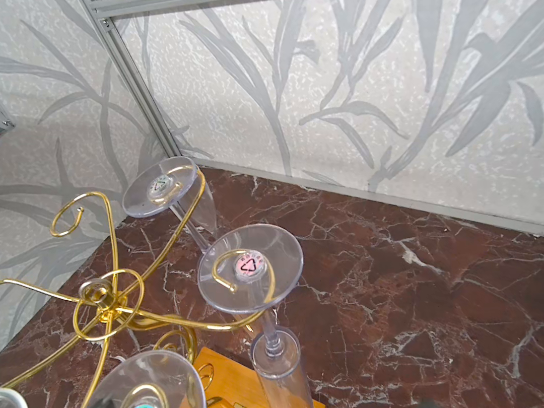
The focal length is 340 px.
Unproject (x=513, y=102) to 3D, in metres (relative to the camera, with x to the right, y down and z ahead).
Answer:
(0.334, -0.131, 0.491)

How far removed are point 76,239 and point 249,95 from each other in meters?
0.548

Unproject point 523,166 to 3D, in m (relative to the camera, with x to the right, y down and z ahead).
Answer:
(0.385, -0.052, 0.541)

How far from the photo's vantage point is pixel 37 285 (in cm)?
77.9

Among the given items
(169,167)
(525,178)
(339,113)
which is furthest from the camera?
(339,113)

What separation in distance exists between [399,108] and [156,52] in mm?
552

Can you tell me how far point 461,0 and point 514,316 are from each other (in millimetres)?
398

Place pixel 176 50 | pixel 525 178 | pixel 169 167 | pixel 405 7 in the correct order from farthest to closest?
pixel 176 50
pixel 525 178
pixel 405 7
pixel 169 167

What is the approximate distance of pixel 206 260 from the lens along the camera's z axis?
0.236 m

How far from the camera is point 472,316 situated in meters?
0.490

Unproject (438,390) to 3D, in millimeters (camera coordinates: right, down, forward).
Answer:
(216, 227, 440)

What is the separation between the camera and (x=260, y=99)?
729mm

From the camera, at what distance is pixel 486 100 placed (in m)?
0.507

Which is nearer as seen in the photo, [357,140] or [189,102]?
[357,140]

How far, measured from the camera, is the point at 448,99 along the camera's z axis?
20.98 inches

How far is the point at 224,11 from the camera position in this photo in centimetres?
62.9

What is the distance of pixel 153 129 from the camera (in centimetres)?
96.9

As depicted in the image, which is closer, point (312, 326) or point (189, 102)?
point (312, 326)

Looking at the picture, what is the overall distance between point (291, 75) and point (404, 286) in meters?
0.403

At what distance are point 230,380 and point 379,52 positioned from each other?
51.8 cm

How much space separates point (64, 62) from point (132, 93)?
0.572 ft

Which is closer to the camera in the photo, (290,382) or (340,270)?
(290,382)

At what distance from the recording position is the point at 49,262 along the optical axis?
31.28 inches
